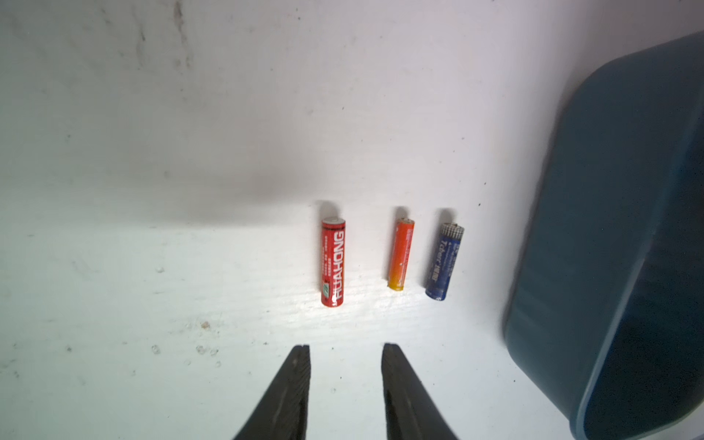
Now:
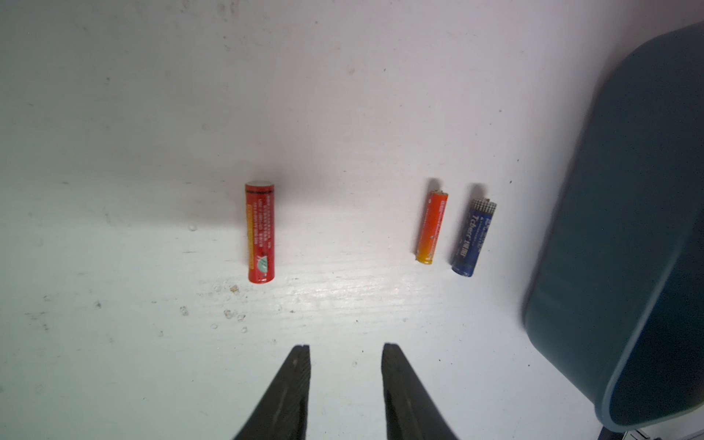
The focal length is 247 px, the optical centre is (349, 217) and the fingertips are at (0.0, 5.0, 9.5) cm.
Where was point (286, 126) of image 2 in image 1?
[249, 167]
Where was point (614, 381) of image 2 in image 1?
[588, 397]
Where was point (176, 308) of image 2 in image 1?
[148, 347]
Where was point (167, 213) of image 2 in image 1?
[134, 256]
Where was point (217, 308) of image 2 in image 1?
[190, 344]
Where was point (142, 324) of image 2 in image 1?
[114, 365]
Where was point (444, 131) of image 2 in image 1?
[408, 161]
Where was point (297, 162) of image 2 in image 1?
[262, 200]
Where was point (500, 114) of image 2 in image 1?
[463, 141]
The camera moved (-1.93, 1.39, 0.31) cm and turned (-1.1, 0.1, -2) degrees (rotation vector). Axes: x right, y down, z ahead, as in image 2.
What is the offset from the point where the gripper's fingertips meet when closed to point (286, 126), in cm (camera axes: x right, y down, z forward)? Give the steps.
In image 1: (249, 167)
Lens distortion: small
Without the rotation = (249, 167) rotated by (1.1, -0.1, 2) degrees = (250, 159)
Parallax in x = 250 - 286 = -36 px
Pixels from centre = 250 - 349 = -99 px
Depth = (focal length × move right - pixels from centre × move ahead) / parallax = (247 × (-1.93) - (-99) × 0.31) / (-36) = (-476.71 - (-30.69)) / (-36) = -446.02 / (-36) = 12.4 cm
Right of the camera ≈ -3.1 cm
Down from the camera ≈ -4.3 cm
Offset = (right, down, depth) - fingertips = (-3.1, -4.3, 12.4) - (0.0, 5.0, 9.5) = (-3.1, -9.3, 2.9) cm
Between the fingers? no
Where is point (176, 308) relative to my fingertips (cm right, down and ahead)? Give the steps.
In image 1: (148, 347)
Lens distortion: small
Without the rotation = (148, 347) rotated by (1.1, -0.1, 2) degrees = (145, 334)
Parallax in x = 145 - 176 = -31 px
Pixels from centre = 145 - 349 = -204 px
Depth = (focal length × move right - pixels from centre × move ahead) / parallax = (247 × (-1.93) - (-204) × 0.31) / (-31) = (-476.71 - (-63.24)) / (-31) = -413.47 / (-31) = 13.3 cm
Right of the camera ≈ -9.3 cm
Down from the camera ≈ 4.6 cm
Offset = (right, down, depth) - fingertips = (-9.3, 4.6, 13.3) - (0.0, 5.0, 9.5) = (-9.3, -0.4, 3.8) cm
Between the fingers? no
